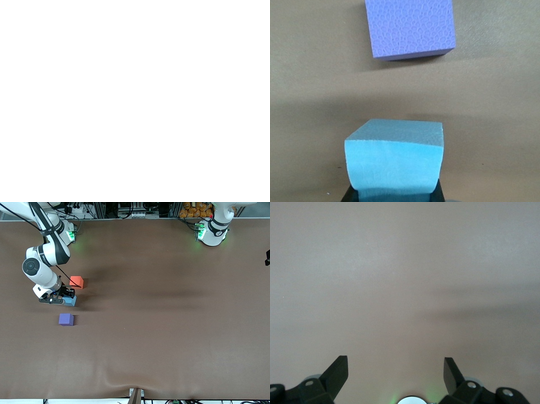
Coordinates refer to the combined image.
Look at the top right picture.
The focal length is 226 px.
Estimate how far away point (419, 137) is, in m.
0.14
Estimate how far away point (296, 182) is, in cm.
23.8
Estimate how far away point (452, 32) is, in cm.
14.6
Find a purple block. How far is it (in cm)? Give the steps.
Pixel: (407, 14)
Opposite edges: (367, 17), (452, 10)
Apparent span = sqrt((452 - 367)**2 + (17 - 10)**2) = 85 px
True span ~ 5.5 cm
Distance from the camera = focal length * true span / apparent span = 226 * 5.5 / 85 = 14.6 cm
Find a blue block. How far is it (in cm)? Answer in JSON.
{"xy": [396, 167], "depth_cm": 13.2}
